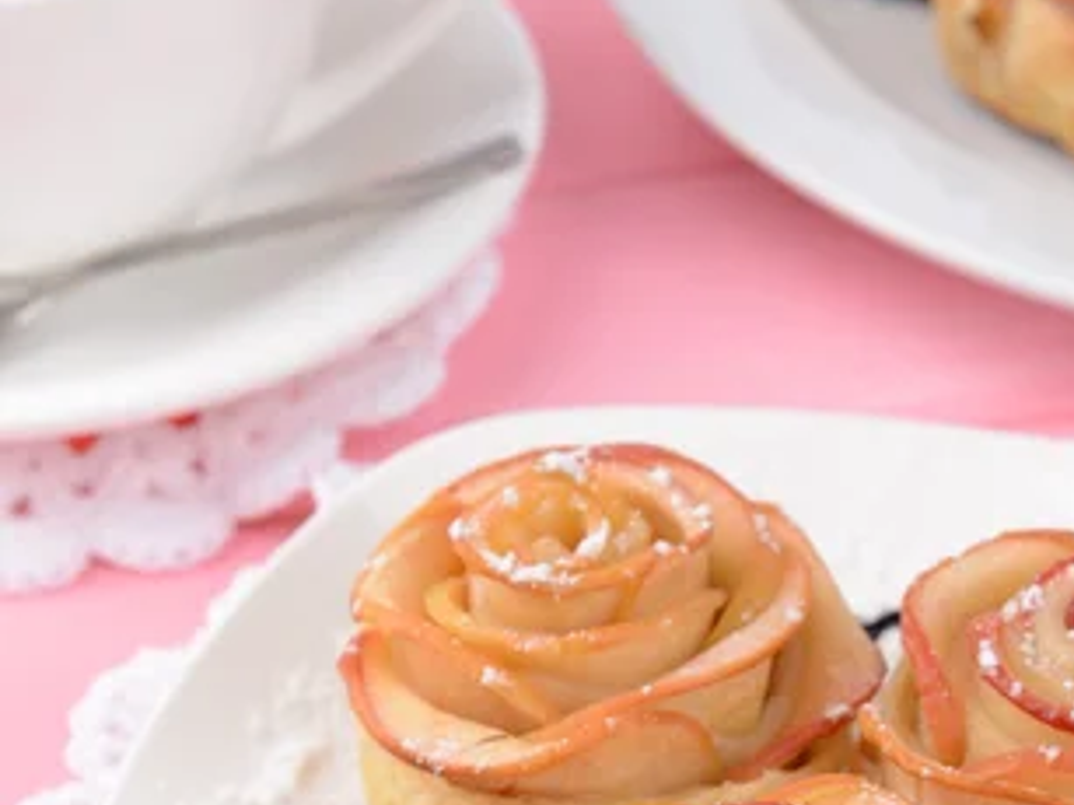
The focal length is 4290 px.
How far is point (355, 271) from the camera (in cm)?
66.2
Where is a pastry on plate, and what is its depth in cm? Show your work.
Location: (582, 656)
Edge pixels: (365, 733), (827, 572)
Size in the image = √((827 - 365)² + (733 - 572)²) = 489 px
True size ≈ 6.2 cm
Depth = focal length · true size / size in the image = 4290 · 6.2 / 489 = 54.4 cm
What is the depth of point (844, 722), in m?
0.548
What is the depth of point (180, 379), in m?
0.635
